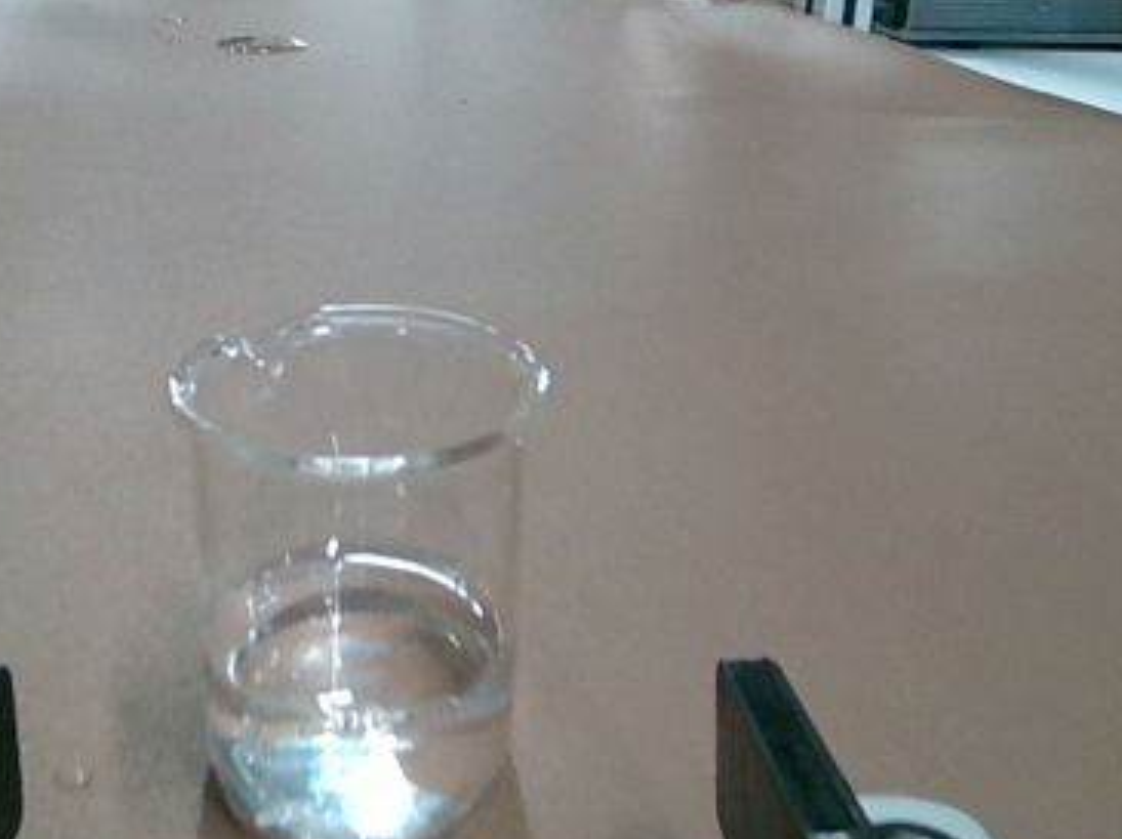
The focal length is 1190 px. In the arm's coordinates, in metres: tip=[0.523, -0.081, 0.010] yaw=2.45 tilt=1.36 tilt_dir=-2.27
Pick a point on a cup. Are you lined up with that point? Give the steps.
Cup: pixel (358, 431)
Spot straight below the gripper: (371, 677)
Gap right in the image: about -0.004 m
Gap up in the image: about 0.022 m
Image right, in the arm's axes = (cos(yaw), sin(yaw)) = (cos(2.45), sin(2.45)) = (-0.770, 0.638)
Image up, in the arm's axes = (-sin(yaw), cos(yaw)) = (-0.638, -0.770)
Move = gap right * image right + gap up * image up = -0.004 * (-0.770, 0.638) + 0.022 * (-0.638, -0.770) = (-0.011, -0.019) m
New position = tip + move = (0.523, -0.081) + (-0.011, -0.019) = (0.512, -0.100) m
Length of the move = sqrt((-0.011)^2 + (-0.019)^2) = 0.022 m
Lined up (within 0.02 m)? 0.022 >= 0.02, so no
